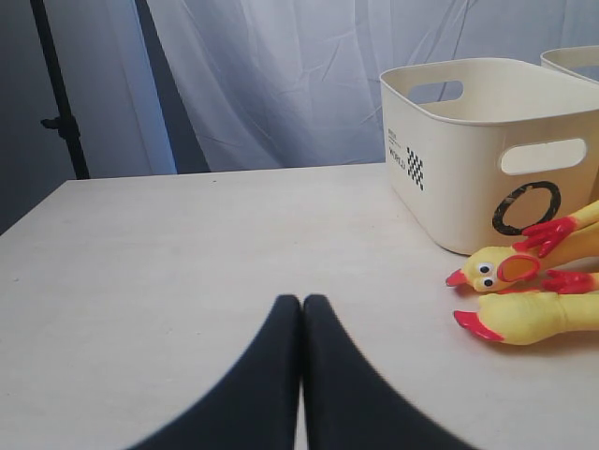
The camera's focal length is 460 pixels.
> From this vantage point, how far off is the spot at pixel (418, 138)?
Roughly 44.6 centimetres.
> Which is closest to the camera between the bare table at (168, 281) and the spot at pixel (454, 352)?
The spot at pixel (454, 352).
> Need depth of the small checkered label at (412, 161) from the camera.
Roughly 48.1 centimetres.
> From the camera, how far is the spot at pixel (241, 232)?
Roughly 54.8 centimetres.
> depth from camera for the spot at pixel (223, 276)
Roughly 47.3 centimetres.
